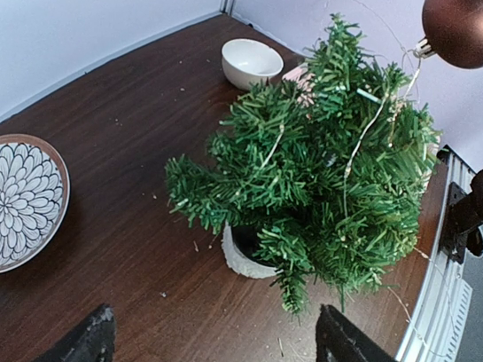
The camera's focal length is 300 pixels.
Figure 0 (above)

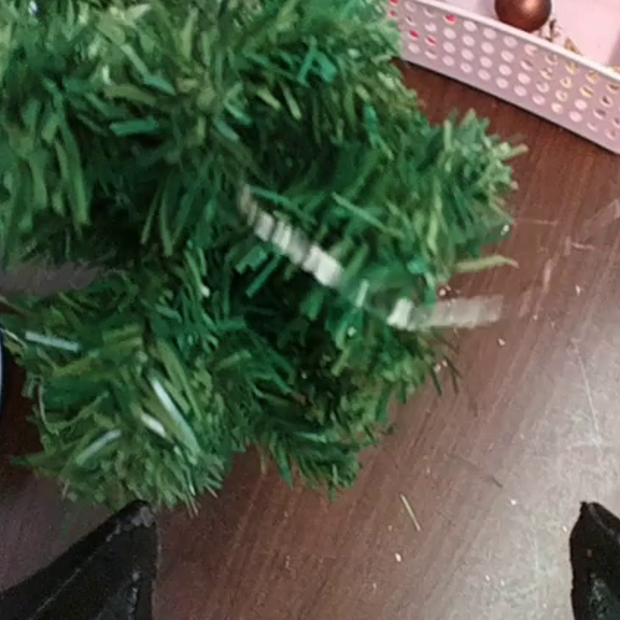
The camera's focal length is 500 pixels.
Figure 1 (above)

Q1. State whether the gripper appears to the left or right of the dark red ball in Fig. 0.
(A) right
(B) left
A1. B

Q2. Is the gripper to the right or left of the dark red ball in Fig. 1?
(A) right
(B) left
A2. B

